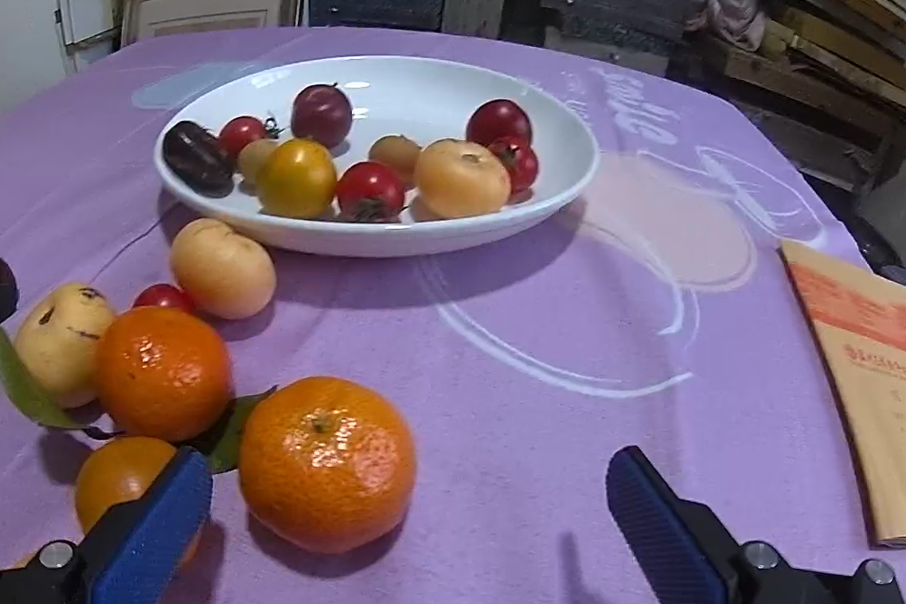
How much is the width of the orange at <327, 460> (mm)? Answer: 45 mm
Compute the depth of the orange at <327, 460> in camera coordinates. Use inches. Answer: 4.3 in
